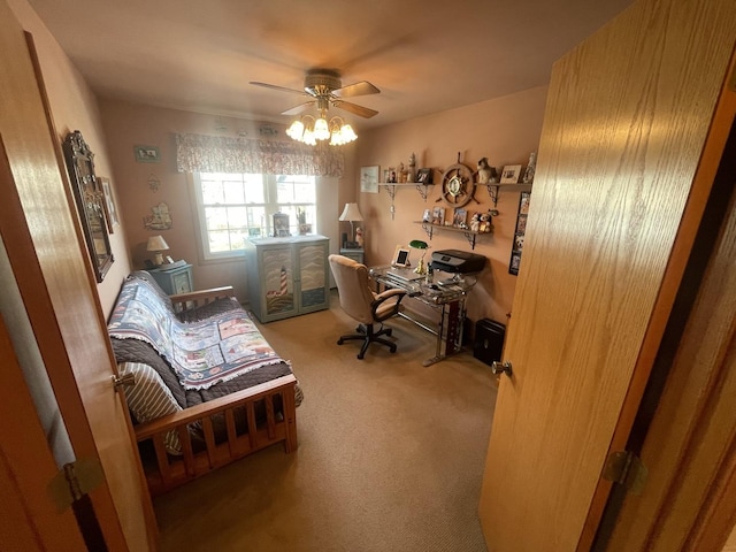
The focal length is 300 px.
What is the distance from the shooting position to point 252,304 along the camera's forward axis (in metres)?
3.86

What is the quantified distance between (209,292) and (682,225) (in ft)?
10.6

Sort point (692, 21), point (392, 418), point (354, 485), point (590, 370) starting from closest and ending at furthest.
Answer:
point (692, 21)
point (590, 370)
point (354, 485)
point (392, 418)

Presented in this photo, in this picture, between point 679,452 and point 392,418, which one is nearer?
point 679,452

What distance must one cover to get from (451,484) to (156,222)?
3.60 m

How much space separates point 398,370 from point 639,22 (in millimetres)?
2537

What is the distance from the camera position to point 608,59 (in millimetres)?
713

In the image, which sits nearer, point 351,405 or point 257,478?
point 257,478

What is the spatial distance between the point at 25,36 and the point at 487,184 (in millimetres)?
2703

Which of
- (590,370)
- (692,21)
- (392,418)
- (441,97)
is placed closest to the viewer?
(692,21)

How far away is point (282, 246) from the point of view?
3506 mm

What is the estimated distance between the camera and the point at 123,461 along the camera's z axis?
3.36 feet

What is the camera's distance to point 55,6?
1.34 meters

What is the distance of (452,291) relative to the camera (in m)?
2.74

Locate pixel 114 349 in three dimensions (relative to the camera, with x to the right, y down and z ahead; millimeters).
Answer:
(-1179, 339, 1410)

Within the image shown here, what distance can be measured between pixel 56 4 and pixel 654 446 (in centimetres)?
258

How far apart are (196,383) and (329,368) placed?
1.17m

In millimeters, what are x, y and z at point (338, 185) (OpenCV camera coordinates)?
(-418, -1287, 4324)

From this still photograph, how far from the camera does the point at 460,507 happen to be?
1.58 m

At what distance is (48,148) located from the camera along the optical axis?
2.59 ft

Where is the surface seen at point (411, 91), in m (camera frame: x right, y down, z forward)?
(0.35, -1.50, 2.47)

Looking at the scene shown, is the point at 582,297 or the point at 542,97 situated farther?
the point at 542,97

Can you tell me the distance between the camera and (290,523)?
1479 millimetres
